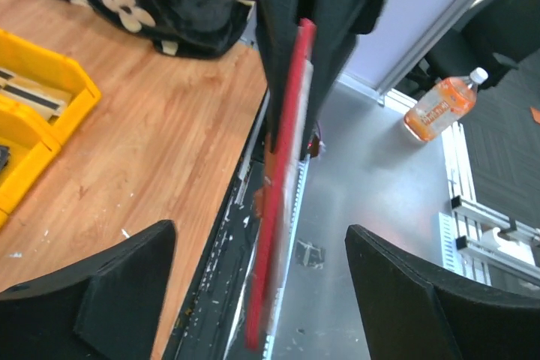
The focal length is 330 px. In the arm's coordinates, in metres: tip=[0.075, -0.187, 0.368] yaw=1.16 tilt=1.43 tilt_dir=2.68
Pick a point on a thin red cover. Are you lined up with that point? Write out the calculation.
Thin red cover: at (262, 295)
Where the gripper would land if lowered straight down: (257, 223)
Gap right in the picture: about -0.007 m
Gap up in the picture: about -0.039 m
Picture right, in the arm's axes = (cos(yaw), sin(yaw)) = (cos(1.16), sin(1.16)) = (0.399, 0.917)
Picture up, in the arm's axes = (-sin(yaw), cos(yaw)) = (-0.917, 0.399)
Move = gap right * picture right + gap up * picture up = -0.007 * (0.399, 0.917) + (-0.039) * (-0.917, 0.399) = (0.033, -0.022) m
New position = tip + move = (0.075, -0.187) + (0.033, -0.022) = (0.108, -0.209) m
Distance to move = sqrt(0.033^2 + (-0.022)^2) = 0.040 m
Lined up (within 0.02 m)? 0.040 >= 0.02, so no
